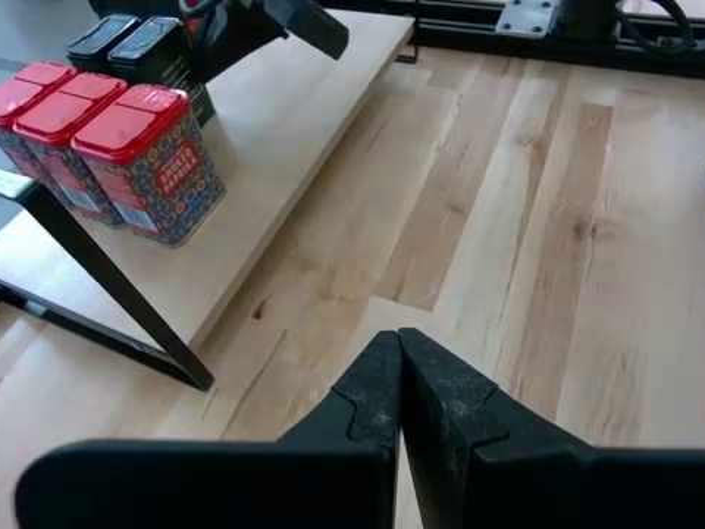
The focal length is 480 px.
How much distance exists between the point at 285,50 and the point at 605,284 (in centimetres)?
35.6

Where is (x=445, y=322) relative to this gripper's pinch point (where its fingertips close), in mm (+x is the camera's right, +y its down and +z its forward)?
(53, 19, 209)

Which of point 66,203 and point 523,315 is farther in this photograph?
point 66,203

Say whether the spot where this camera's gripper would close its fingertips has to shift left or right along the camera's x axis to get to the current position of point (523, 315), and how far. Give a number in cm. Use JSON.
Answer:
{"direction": "right", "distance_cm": 10.5}

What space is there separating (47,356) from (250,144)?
0.708 ft

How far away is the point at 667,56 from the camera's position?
1.461 feet

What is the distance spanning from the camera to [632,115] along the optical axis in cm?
42.6

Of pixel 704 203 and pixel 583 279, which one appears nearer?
pixel 583 279

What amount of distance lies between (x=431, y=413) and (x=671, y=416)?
264mm

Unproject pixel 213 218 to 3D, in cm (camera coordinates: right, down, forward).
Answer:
(-9.8, -3.3, 33.6)

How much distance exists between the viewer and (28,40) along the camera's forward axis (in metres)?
2.361

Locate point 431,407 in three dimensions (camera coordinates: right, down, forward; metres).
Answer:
(0.012, 0.023, 0.075)

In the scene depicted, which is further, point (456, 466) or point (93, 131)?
point (93, 131)

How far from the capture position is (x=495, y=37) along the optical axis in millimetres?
492

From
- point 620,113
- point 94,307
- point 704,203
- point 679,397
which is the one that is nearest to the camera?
point 679,397

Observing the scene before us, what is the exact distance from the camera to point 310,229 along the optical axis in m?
0.381

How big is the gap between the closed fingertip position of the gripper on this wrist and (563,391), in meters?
0.216

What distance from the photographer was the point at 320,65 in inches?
17.47

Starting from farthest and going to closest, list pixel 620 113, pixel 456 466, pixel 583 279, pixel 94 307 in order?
pixel 620 113, pixel 583 279, pixel 94 307, pixel 456 466

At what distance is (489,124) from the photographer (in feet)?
1.436

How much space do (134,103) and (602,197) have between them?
34.2 cm

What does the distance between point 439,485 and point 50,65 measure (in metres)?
0.381

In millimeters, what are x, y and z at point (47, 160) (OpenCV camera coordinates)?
(-194, -66, 299)

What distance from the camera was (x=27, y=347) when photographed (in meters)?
0.339

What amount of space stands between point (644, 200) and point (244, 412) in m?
0.332

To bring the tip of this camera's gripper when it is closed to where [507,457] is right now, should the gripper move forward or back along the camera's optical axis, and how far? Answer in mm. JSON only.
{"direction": "back", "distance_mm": 57}

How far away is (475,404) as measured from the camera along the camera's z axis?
0.068 meters
